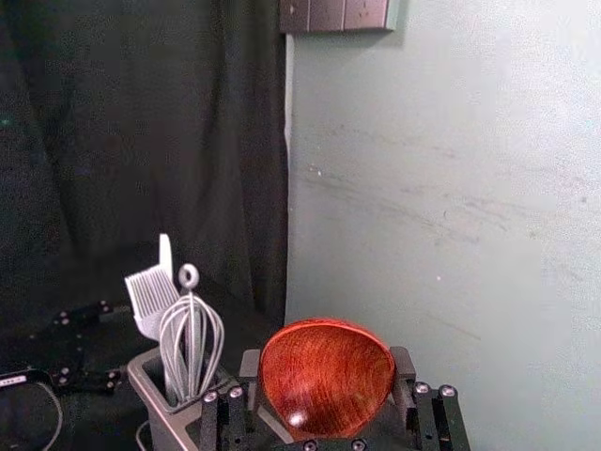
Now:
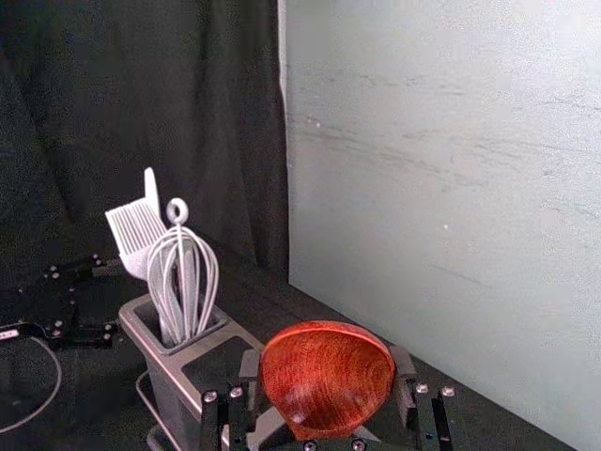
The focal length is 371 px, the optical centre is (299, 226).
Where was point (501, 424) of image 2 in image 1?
out of view
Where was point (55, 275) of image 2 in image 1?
[65, 321]
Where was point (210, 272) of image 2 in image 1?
[217, 335]
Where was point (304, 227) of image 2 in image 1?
[302, 269]
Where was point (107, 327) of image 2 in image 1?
[111, 375]
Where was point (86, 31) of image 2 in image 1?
[108, 83]
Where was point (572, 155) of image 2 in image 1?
[556, 220]
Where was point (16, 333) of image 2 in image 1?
[24, 379]
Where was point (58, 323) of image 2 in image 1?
[65, 370]
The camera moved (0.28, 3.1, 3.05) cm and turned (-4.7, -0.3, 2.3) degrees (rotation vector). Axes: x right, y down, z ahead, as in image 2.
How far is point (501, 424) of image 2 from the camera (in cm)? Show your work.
In image 1: out of view, so can't triangulate
Depth by eye ≈ 37.9 cm
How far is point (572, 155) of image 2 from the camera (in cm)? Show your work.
In image 1: (556, 220)
Lens distortion: small
Without the rotation = (556, 220) rotated by (4.7, 0.3, -2.3) degrees = (559, 179)
Parallax in y = 179 − 155 = 24 px
Pixels from centre = 179 − 226 = -47 px
Depth = (focal length × move down − pixels from centre × move ahead) ÷ parallax = (371 × 3.1 − (-47) × 3.05) ÷ 24 = (1150.1 − (-143.35)) ÷ 24 = 1293.45 ÷ 24 = 53.9 cm
